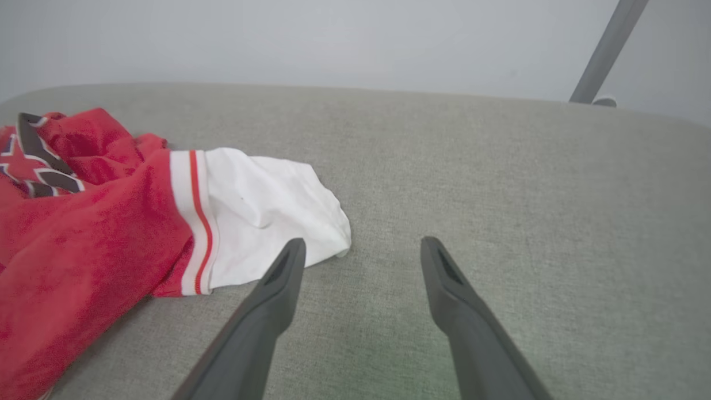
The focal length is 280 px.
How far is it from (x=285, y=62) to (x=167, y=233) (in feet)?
1.425

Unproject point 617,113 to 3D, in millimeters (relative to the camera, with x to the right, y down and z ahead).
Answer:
(289, -96, 302)

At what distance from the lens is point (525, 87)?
47.6 cm

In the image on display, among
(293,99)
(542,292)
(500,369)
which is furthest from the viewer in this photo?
(293,99)

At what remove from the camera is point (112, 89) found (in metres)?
0.411

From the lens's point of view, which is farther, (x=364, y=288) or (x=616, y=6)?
(x=616, y=6)

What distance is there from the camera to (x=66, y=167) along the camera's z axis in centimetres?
20.9

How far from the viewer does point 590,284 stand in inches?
7.01

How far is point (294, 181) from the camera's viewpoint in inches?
7.97

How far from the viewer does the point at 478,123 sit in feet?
0.951

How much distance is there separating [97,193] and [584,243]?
0.316m

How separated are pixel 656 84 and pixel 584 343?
605 millimetres

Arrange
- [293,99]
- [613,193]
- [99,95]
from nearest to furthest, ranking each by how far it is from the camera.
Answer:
[613,193] → [293,99] → [99,95]

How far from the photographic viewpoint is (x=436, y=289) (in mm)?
87

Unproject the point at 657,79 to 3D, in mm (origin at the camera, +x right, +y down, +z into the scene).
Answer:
(540, -217, 479)

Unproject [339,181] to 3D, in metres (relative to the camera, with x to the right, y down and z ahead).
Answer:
(-0.013, -0.015, 0.239)

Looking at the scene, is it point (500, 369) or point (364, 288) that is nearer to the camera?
point (500, 369)

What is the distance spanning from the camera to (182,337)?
0.581ft

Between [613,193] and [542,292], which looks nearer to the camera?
[542,292]

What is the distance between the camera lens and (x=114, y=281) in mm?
156

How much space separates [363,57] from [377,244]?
15.54 inches

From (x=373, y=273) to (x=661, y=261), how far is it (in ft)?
0.648

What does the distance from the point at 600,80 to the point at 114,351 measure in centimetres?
74.8
